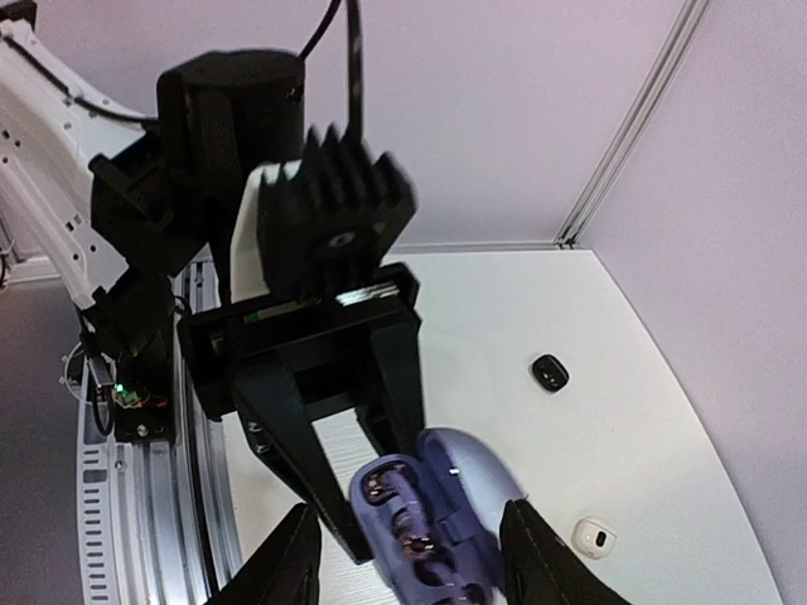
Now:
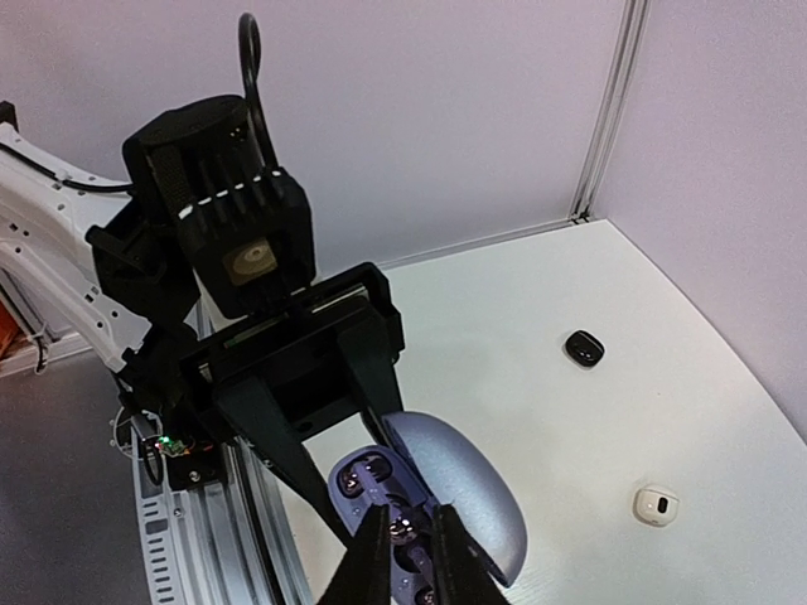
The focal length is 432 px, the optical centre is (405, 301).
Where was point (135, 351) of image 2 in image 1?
[106, 290]
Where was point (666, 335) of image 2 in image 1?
[629, 375]
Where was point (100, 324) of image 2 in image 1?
[76, 256]
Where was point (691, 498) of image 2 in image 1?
[629, 537]
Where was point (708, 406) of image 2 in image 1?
[657, 451]
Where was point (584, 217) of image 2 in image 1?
[570, 243]
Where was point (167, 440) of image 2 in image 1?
[120, 389]
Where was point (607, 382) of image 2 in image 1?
[566, 410]
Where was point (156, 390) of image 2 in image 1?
[120, 335]
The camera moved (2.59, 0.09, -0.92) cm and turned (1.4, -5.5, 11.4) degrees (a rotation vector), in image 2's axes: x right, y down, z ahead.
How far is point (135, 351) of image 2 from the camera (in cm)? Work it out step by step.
Same point in image 1: (106, 290)
Lens distortion: too large to triangulate
Depth ≈ 34.3 cm
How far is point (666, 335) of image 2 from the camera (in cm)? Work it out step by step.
Same point in image 1: (629, 375)
Lens distortion: too large to triangulate
Depth ≈ 58.4 cm
